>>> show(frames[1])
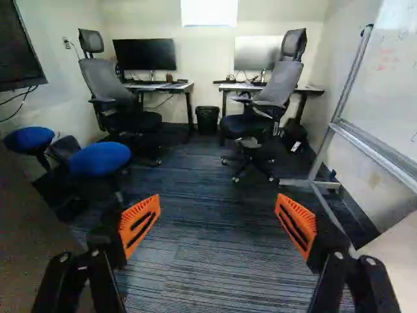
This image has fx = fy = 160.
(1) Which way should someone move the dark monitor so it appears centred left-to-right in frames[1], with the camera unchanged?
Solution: right
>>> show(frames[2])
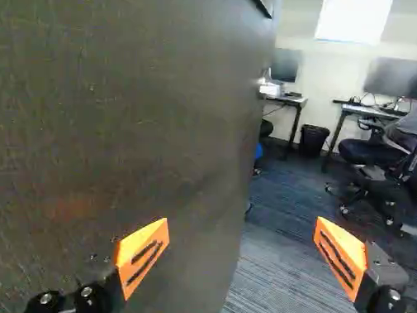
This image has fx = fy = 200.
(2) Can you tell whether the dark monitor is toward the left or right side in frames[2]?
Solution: right
